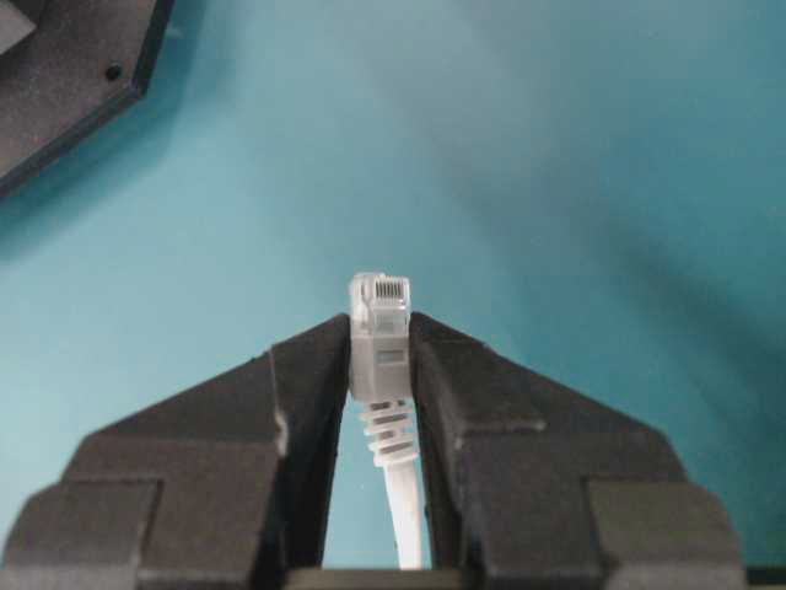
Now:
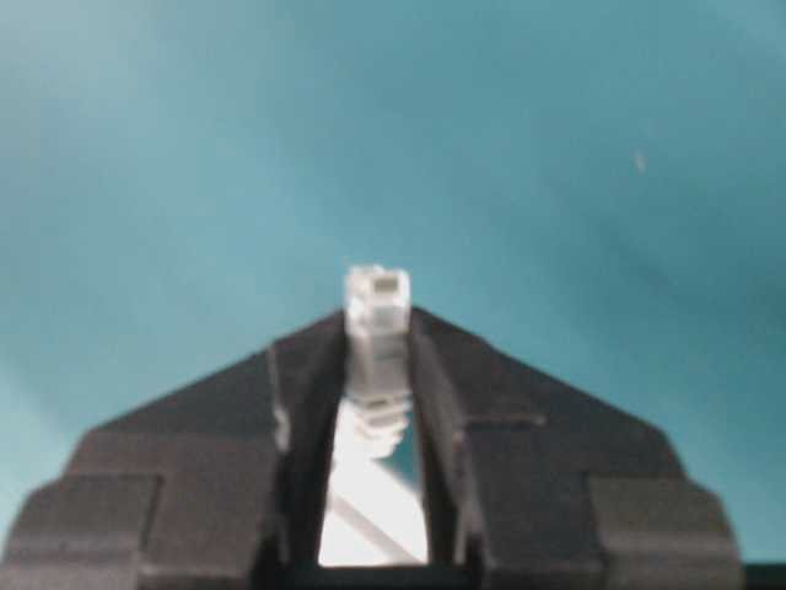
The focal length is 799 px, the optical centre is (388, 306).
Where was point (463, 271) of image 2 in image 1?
out of view
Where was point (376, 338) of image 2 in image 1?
moved
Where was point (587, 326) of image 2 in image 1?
out of view
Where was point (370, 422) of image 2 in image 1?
moved
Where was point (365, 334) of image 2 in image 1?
moved
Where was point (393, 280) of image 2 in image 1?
moved
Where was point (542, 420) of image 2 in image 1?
on the gripper
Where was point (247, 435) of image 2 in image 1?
on the gripper
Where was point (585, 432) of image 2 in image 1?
on the gripper
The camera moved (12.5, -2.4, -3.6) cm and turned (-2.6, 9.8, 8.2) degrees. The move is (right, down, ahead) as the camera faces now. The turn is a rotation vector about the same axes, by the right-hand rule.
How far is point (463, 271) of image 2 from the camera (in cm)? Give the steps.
Match in image 1: out of view, so can't triangulate
Estimated depth ≈ 24.3 cm
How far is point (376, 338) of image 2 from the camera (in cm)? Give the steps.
Match in image 1: it moved, so can't triangulate
Estimated depth ≈ 15.1 cm
